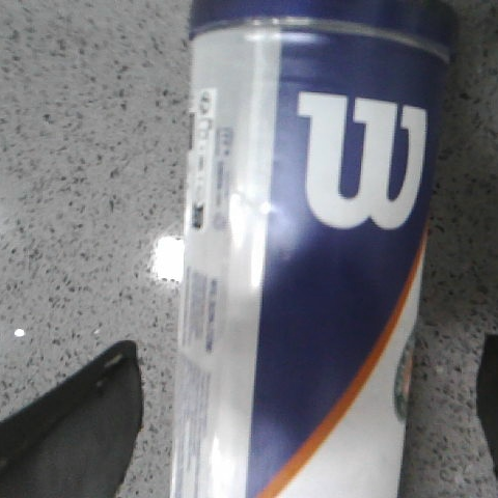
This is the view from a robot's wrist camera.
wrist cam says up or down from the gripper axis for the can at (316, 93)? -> up
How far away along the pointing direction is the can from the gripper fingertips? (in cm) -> 2.2 cm
